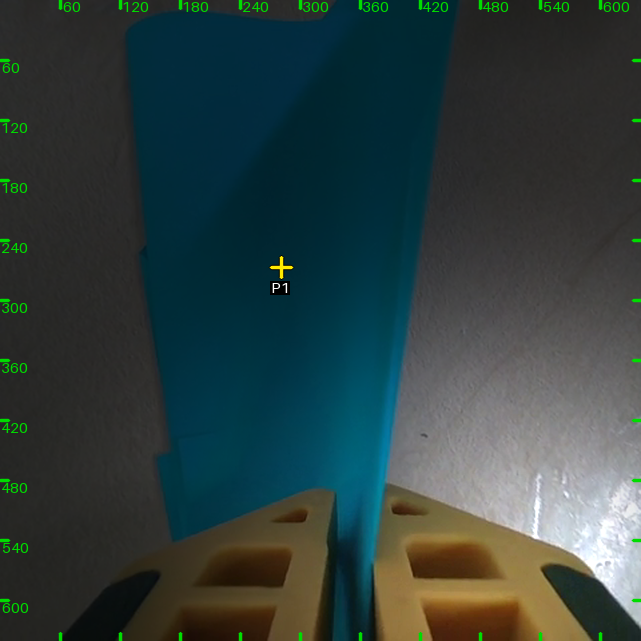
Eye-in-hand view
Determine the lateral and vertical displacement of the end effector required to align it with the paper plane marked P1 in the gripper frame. left 1.4 cm and up 3.1 cm
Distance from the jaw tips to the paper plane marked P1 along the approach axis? 3.9 cm
